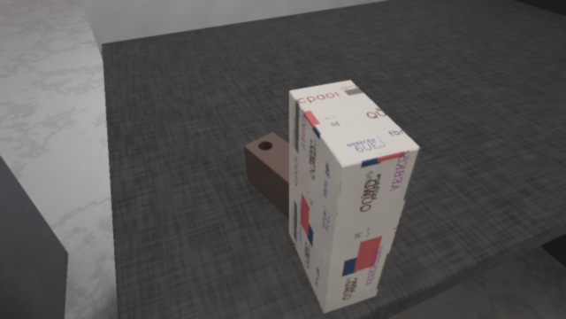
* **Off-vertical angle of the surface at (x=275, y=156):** 90°
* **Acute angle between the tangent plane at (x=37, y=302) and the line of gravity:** 0°
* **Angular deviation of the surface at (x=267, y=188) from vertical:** 0°
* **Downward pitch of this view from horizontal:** 40°
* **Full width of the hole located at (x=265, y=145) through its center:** 1.7cm
